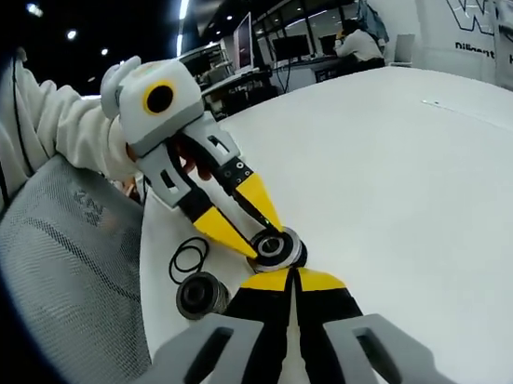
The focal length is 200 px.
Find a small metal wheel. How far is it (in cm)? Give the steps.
Location: (281, 250)
Edge pixels: (256, 252), (304, 245)
Span in the image = sqrt((304 - 256)**2 + (252 - 245)**2) = 49 px
Physical span ~ 3.4 cm
Distance = focal length * physical span / span in the image = 200 * 3.4 / 49 = 13.9 cm
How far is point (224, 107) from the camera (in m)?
3.312
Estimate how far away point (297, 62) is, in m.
2.262
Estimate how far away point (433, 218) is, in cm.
13.0
